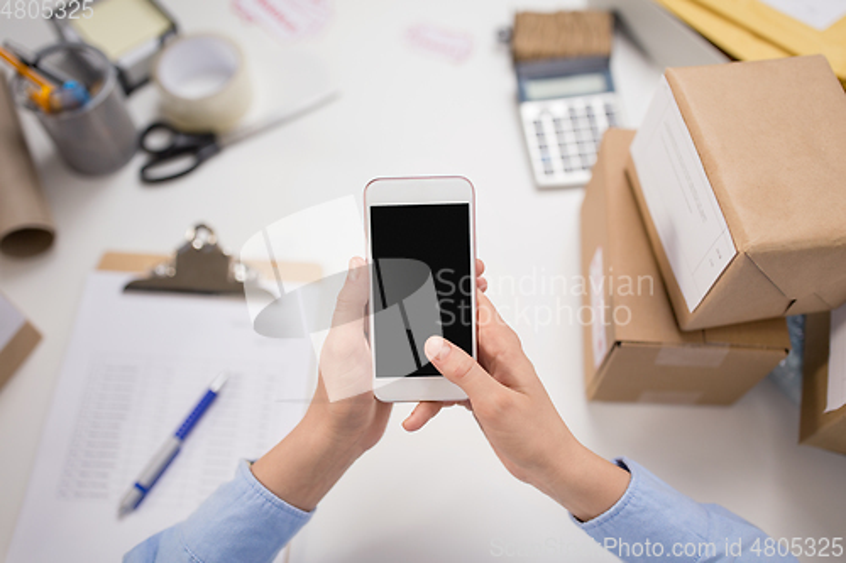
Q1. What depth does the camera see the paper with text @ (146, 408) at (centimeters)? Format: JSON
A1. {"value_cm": 66.2}

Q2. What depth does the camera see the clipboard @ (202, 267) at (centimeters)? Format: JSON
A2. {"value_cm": 71.0}

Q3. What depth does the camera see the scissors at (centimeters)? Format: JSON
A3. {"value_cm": 77.5}

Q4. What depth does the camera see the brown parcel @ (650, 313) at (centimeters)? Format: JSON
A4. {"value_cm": 58.9}

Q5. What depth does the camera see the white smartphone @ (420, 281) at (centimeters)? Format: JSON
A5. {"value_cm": 51.9}

